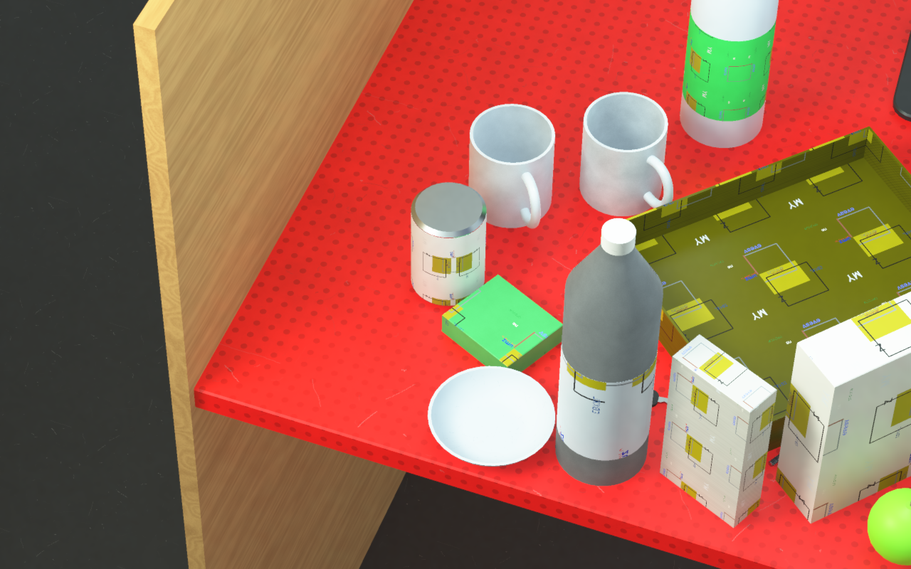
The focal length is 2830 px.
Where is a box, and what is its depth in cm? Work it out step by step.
Location: (502, 326)
Endpoints: (465, 299), (540, 357)
Size in the image = √((540 - 465)² + (357 - 299)²) = 95 px
True size ≈ 9.7 cm
Depth = focal length · true size / size in the image = 2830 · 9.7 / 95 = 289.0 cm
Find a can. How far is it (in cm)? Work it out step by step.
Location: (448, 242)
Endpoints: (448, 182), (448, 306)
Size in the image = 306 - 182 = 124 px
True size ≈ 12.6 cm
Depth = focal length · true size / size in the image = 2830 · 12.6 / 124 = 287.6 cm
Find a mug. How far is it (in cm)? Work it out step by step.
Location: (624, 155)
Endpoints: (581, 154), (664, 154)
Size in the image = 664 - 581 = 83 px
True size ≈ 8.4 cm
Depth = focal length · true size / size in the image = 2830 · 8.4 / 83 = 286.4 cm
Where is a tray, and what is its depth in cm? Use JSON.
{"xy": [782, 254], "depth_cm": 287.0}
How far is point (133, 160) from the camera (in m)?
4.086
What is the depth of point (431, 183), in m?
2.935
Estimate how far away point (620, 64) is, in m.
3.054
